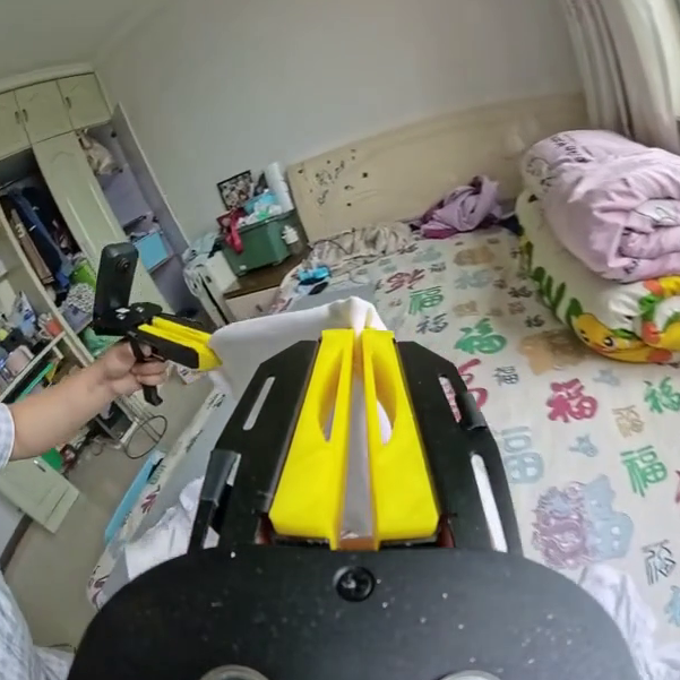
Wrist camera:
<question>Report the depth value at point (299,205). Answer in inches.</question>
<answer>77</answer>
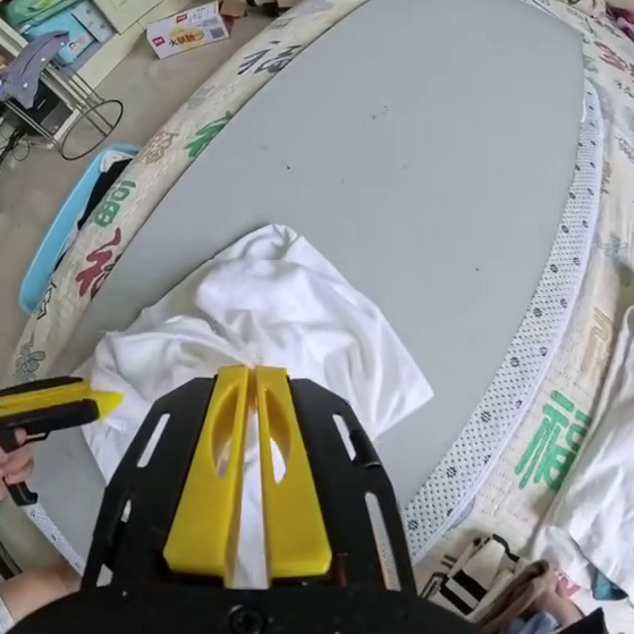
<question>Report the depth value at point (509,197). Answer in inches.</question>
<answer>13</answer>
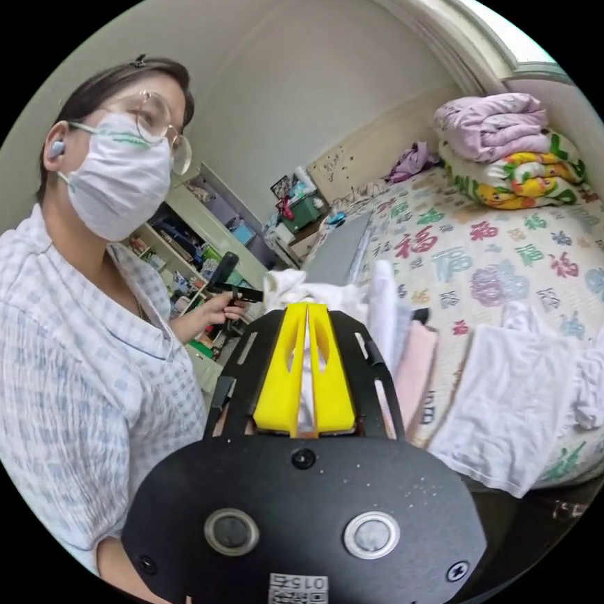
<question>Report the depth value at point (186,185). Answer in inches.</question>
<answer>88</answer>
